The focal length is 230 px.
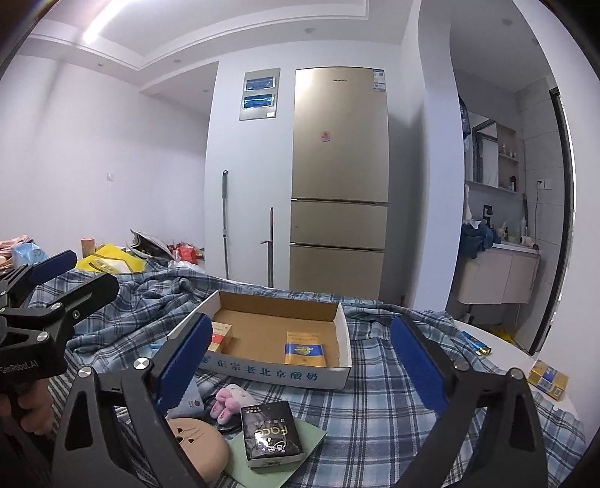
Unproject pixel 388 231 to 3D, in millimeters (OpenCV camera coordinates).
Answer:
(664, -143, 1618)

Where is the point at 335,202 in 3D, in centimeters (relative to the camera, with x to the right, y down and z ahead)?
(19.2, -25.6, 118.8)

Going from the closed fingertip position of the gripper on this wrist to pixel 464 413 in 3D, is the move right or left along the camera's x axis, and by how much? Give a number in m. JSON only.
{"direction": "right", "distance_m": 0.047}

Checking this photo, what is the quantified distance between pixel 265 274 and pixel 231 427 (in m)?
1.731

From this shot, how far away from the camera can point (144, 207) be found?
8.089 feet

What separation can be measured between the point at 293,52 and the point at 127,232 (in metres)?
2.657

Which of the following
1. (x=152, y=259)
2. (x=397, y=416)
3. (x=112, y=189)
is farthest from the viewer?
(x=112, y=189)

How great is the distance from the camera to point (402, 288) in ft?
5.025

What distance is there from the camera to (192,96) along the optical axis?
2.391 m

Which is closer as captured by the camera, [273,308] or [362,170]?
[273,308]

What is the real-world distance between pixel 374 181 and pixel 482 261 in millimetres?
849

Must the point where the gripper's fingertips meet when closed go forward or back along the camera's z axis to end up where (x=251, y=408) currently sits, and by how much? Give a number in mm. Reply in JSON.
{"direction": "forward", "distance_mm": 52}

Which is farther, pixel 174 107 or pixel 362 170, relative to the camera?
pixel 174 107

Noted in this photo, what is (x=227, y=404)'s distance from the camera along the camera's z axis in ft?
0.617

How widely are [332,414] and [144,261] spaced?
0.611 meters

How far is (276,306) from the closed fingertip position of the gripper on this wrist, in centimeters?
30.5

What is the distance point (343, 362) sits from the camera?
278mm

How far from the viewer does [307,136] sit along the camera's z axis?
1144 mm

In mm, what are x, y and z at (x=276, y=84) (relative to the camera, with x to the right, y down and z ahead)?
(-188, -1388, 1561)

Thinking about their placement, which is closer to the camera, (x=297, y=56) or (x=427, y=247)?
(x=427, y=247)

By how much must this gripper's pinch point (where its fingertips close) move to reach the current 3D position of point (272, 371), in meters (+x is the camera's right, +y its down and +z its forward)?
(-0.033, 0.106, 0.116)

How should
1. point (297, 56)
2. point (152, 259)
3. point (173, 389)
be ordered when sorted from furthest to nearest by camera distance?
point (297, 56) > point (152, 259) > point (173, 389)

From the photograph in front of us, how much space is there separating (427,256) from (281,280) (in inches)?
44.95

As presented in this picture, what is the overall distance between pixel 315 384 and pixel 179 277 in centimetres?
38.0

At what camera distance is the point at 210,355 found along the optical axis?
24.9 centimetres

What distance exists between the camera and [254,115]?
5.438 ft

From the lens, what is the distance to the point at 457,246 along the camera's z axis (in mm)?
1137
